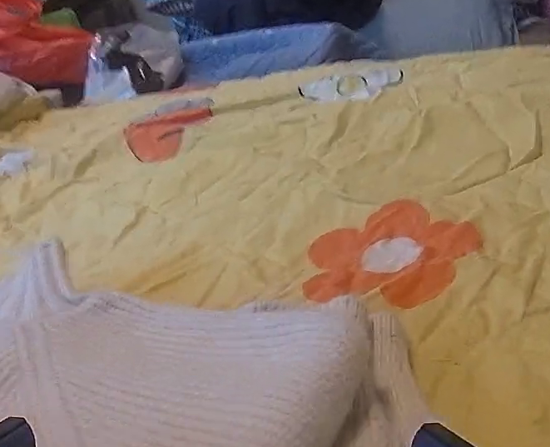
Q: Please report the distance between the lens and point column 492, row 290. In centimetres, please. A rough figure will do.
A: 28 centimetres
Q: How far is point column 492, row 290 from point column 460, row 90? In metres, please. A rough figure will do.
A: 0.28 metres
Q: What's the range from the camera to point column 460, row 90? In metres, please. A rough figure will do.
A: 0.51 metres
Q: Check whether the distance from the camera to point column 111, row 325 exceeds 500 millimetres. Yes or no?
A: No
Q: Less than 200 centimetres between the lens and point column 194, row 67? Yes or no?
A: Yes
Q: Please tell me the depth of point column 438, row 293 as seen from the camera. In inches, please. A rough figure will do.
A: 11 inches
